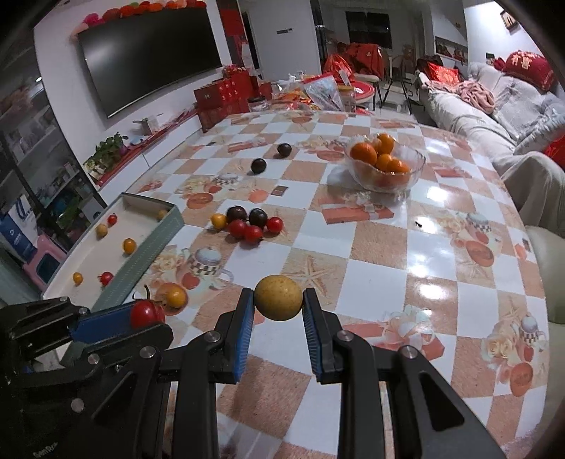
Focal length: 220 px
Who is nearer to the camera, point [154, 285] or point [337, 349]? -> point [337, 349]
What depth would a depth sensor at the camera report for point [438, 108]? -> about 111.8 centimetres
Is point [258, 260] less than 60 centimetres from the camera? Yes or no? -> yes
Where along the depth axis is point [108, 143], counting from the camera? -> about 137.0 centimetres
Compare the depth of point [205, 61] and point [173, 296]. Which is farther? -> point [205, 61]
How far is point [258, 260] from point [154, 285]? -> about 14.2 centimetres
